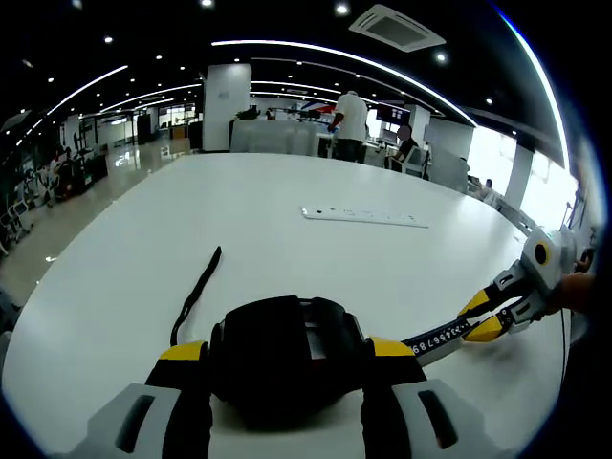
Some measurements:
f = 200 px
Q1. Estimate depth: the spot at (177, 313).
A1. The depth is 16.0 centimeters.

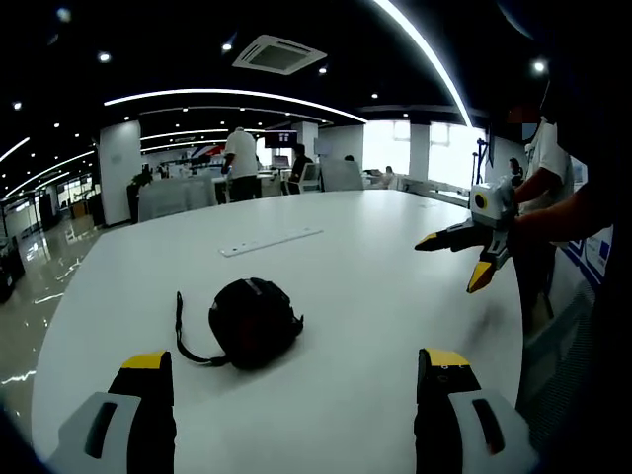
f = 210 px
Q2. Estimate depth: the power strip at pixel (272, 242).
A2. The depth is 51.8 centimeters.

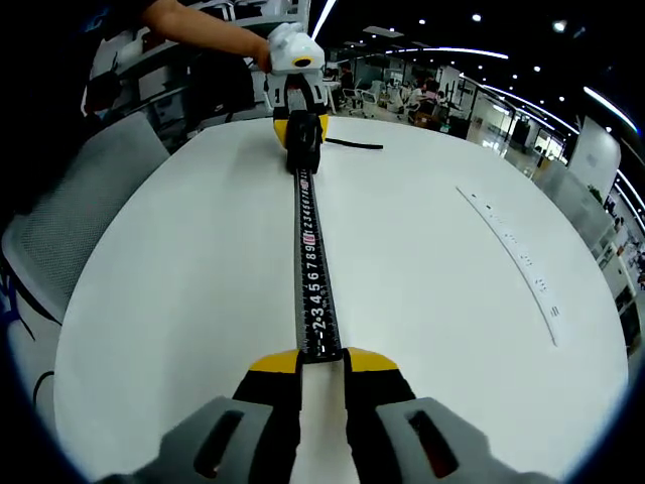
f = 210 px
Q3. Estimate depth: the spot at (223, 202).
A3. The depth is 23.9 centimeters.

